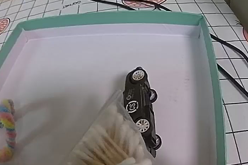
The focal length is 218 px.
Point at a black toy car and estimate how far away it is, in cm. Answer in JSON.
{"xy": [141, 104], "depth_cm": 15.7}
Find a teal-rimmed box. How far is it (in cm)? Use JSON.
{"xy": [213, 86], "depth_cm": 16.5}
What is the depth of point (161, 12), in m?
0.215
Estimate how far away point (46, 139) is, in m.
0.192
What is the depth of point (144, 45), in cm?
23.1
